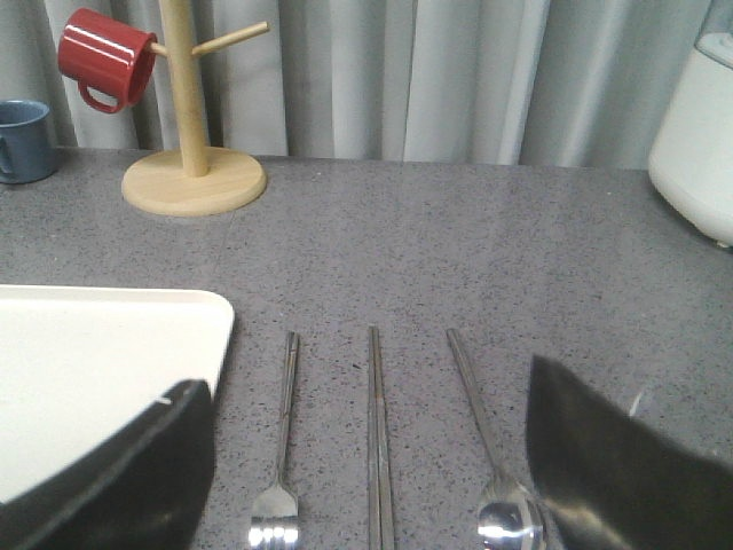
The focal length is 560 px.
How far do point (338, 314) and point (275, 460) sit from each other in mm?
139

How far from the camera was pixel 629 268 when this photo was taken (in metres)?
0.52

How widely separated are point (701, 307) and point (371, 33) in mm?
423

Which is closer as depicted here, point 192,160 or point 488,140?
point 192,160

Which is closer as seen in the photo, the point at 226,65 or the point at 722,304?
the point at 722,304

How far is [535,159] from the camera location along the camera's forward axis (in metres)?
0.72

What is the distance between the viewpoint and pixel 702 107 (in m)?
0.53

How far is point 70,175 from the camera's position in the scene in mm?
618

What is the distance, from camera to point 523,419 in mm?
372

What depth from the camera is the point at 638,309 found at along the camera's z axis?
0.47 m

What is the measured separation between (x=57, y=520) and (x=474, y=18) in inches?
25.13

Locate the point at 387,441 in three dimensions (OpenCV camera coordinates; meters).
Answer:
(0.015, 0.112, 0.352)

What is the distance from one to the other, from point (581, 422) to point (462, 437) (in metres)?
0.28

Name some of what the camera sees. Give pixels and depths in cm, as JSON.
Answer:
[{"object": "silver metal spoon", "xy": [487, 448], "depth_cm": 35.1}, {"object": "silver metal fork", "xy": [283, 460], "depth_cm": 33.7}]

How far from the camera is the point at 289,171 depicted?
65.9cm

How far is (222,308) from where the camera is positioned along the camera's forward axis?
434mm

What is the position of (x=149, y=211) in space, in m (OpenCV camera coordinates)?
(-0.212, -0.050, 0.563)

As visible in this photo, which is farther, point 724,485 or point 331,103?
point 331,103
